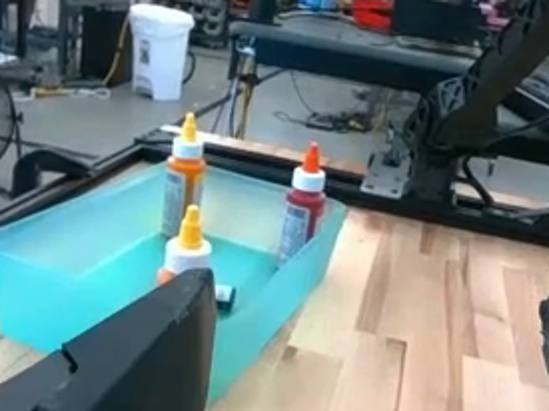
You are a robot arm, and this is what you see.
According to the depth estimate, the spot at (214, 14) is 360.6 centimeters from the camera.
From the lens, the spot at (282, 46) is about 98.1 centimeters away.
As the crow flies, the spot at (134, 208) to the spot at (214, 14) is 327.0 centimeters.
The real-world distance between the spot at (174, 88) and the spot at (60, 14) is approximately 63.0 centimeters.
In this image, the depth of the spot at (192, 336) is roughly 9.2 centimeters.
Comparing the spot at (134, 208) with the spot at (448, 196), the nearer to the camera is the spot at (134, 208).
